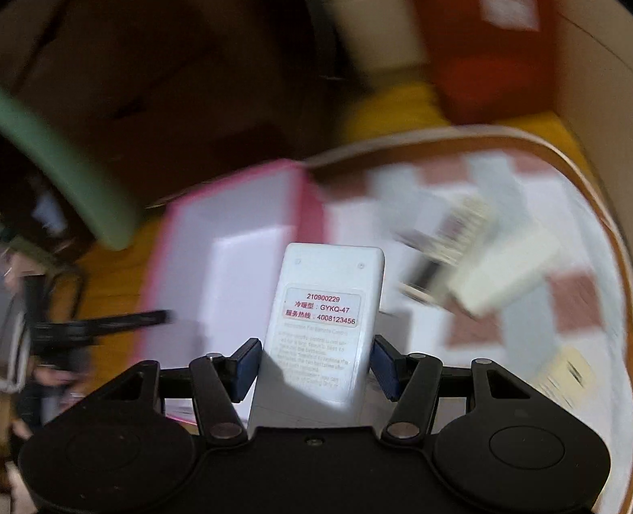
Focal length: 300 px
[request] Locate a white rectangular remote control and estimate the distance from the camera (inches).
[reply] 322,315, 5.1 inches
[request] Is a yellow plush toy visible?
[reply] No
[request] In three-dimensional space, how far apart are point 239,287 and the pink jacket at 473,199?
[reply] Can't see any pink jacket
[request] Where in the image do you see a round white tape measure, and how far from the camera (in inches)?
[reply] Not in view
